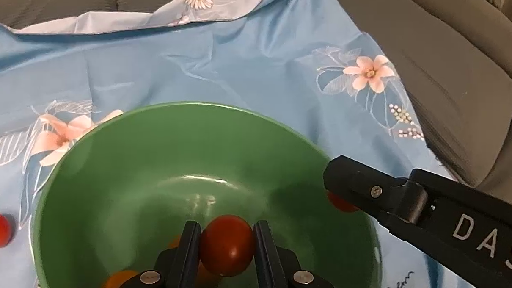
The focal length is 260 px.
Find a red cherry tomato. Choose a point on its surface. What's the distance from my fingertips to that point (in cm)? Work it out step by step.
Where the fingertips would meet: at (230, 229), depth ≈ 13.1 cm
Red cherry tomato: at (226, 242), depth ≈ 10.8 cm
Forward = object depth − fingertip depth = 10.8 − 13.1 = -2.3 cm
Right of the fingertips ≈ -0.2 cm
Down from the fingertips ≈ 0.0 cm
Total distance = √(forward² + right² + down²) = √((-2.3)² + (-0.2)² + 0.0²) = 2.3 cm
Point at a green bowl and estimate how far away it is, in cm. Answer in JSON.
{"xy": [158, 167], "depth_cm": 21.8}
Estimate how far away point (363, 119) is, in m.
0.43
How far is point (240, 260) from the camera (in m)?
0.11
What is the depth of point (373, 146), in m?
0.38
